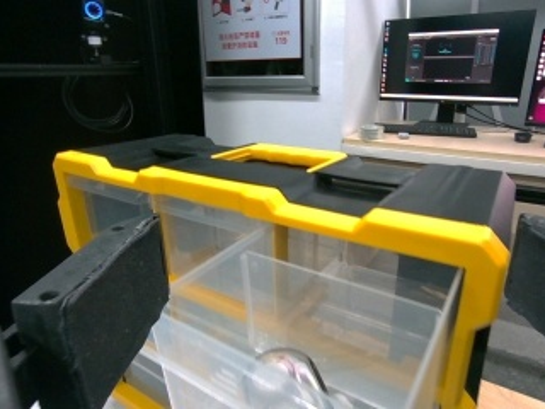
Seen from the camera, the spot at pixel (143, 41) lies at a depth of 4.9 ft.
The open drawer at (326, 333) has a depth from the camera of 0.6 ft.
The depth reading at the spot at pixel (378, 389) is 0.6 ft.
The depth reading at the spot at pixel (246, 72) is 5.2 ft.
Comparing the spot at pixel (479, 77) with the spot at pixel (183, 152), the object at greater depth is the spot at pixel (479, 77).
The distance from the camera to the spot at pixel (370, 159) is 4.5 ft.
